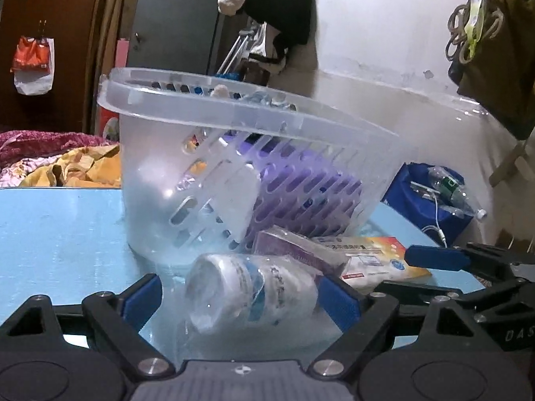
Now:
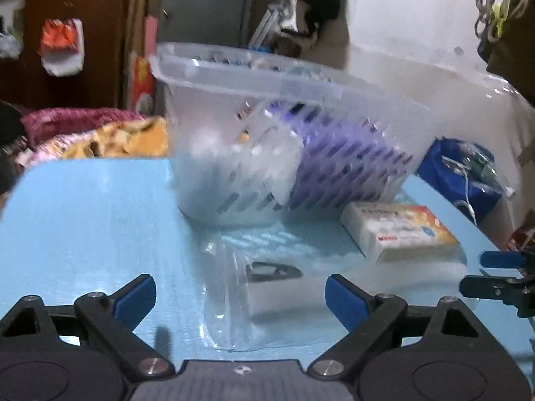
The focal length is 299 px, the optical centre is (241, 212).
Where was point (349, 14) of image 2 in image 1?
[319, 39]
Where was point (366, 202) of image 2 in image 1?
[330, 237]
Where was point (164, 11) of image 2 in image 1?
[136, 33]
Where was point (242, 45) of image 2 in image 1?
[209, 70]
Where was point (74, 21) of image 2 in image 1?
[47, 40]
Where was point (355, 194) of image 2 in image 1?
[317, 229]
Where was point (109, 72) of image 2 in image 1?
[79, 94]
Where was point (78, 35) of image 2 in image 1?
[49, 54]
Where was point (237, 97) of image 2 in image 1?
[186, 126]
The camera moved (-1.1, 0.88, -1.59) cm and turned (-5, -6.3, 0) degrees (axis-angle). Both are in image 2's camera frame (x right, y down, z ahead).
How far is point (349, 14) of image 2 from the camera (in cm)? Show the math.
In image 1: (319, 39)
Lens distortion: too large to triangulate
Estimated depth: about 105.9 cm
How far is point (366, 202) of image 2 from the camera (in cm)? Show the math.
In image 1: (330, 237)
Lens distortion: too large to triangulate
Estimated depth: about 27.9 cm
